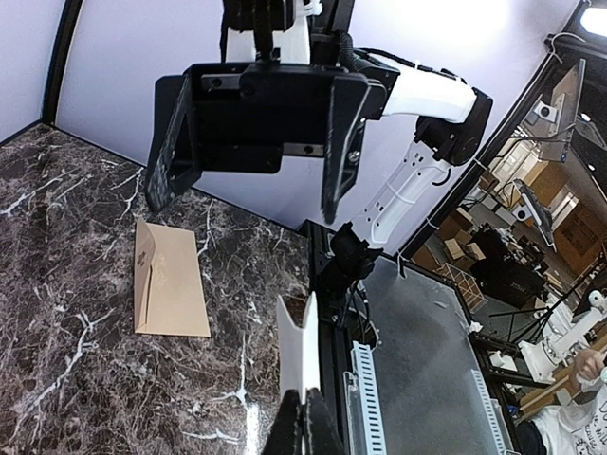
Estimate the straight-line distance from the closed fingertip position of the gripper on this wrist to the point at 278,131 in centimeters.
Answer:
15.5

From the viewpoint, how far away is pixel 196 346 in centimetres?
41.4

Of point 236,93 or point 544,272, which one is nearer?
point 236,93

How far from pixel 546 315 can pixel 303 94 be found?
11.617 feet

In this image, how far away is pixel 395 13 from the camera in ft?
1.731

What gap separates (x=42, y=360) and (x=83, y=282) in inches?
5.30

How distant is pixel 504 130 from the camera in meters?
0.648

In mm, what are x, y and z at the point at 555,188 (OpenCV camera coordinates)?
(3723, -587, 3618)

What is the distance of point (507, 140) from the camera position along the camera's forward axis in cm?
67.6

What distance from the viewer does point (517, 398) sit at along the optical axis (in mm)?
1795

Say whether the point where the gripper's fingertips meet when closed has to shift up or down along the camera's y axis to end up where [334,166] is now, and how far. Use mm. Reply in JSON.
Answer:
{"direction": "up", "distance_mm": 80}

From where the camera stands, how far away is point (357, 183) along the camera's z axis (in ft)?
2.511

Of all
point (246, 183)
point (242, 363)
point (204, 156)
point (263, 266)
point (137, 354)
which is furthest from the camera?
point (246, 183)

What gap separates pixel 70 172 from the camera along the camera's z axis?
1.699ft

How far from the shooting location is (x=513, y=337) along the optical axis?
267.7 centimetres

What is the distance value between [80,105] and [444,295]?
1107 mm

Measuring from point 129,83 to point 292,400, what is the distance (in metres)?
0.741

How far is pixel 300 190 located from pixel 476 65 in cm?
50.7

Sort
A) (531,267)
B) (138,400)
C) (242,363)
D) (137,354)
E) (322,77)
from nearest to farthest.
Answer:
(322,77)
(138,400)
(137,354)
(242,363)
(531,267)

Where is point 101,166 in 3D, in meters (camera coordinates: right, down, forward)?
(-0.398, -0.129, 0.581)

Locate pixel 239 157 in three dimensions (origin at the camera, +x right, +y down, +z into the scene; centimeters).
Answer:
(-3.5, -4.5, 20.0)

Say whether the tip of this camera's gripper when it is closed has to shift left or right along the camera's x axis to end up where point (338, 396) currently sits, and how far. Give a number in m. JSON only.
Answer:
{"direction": "right", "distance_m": 0.063}

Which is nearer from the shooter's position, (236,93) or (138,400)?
(236,93)

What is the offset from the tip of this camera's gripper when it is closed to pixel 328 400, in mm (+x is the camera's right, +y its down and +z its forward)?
(47, 205, 353)

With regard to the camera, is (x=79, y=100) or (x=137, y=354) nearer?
(x=137, y=354)

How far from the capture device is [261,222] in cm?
71.4

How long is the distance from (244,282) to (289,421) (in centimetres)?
49.0
